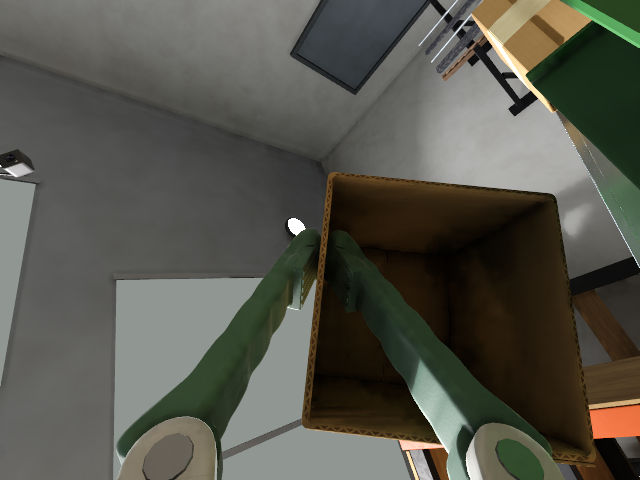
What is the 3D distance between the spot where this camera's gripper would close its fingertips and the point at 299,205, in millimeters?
3366

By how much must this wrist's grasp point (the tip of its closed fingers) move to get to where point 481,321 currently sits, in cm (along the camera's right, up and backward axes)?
(10.6, -4.7, -1.4)

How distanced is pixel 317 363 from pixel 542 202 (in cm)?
18.2

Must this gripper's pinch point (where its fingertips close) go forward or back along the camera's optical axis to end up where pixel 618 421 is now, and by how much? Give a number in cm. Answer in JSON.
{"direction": "forward", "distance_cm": 59.5}

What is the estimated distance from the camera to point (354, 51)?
2980mm

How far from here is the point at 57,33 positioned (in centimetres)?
220.1

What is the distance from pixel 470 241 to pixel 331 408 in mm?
153

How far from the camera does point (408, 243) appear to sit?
0.23m

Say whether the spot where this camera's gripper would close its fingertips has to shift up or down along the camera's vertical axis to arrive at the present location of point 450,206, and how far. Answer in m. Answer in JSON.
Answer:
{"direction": "up", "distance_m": 0.027}

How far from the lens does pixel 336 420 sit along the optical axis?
0.12 metres

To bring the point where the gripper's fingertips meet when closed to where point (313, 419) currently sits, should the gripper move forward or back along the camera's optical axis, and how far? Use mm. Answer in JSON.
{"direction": "back", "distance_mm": 62}

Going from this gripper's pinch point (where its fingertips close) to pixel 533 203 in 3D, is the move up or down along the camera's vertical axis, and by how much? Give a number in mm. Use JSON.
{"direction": "up", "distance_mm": 27}

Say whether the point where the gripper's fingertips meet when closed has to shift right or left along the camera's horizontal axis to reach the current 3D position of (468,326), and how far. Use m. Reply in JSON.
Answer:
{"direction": "right", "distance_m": 0.106}

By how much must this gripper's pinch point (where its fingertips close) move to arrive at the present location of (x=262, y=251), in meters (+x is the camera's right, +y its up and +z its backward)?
(-0.561, -0.104, -2.603)

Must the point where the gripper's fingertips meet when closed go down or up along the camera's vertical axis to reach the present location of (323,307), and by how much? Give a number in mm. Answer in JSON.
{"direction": "down", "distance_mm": 48}

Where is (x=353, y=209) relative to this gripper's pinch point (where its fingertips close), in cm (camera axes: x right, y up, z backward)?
(2.0, 2.7, -0.3)

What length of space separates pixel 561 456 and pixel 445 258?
158 millimetres

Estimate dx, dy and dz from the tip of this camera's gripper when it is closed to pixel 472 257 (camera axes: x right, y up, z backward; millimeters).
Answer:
(111, -5, -34)

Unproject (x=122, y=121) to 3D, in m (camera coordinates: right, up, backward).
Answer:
(-1.780, 1.068, -2.576)

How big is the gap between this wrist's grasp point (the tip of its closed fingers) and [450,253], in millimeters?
130
